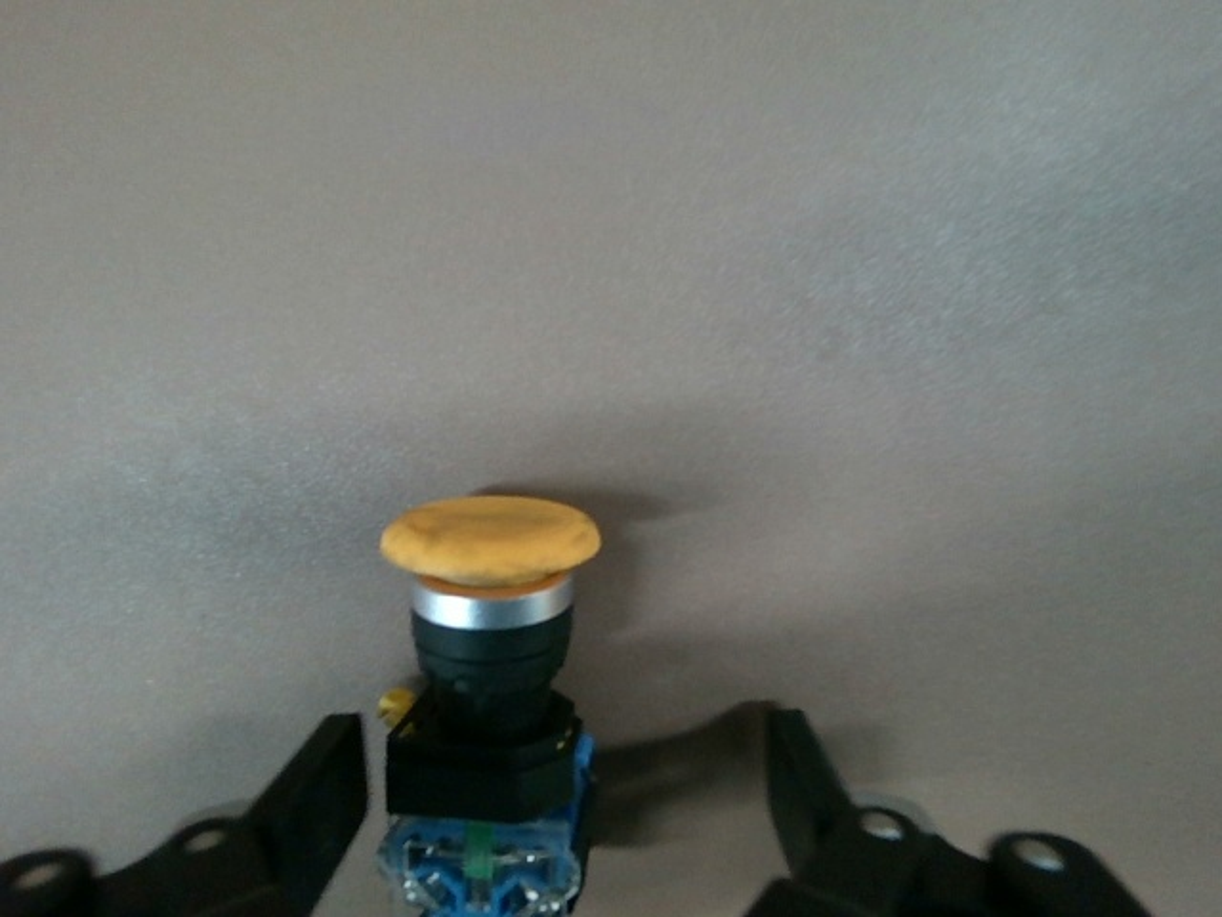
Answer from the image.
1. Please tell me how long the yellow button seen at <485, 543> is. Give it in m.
That's around 0.039 m.
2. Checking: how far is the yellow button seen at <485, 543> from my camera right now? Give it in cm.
12.6 cm from the camera.
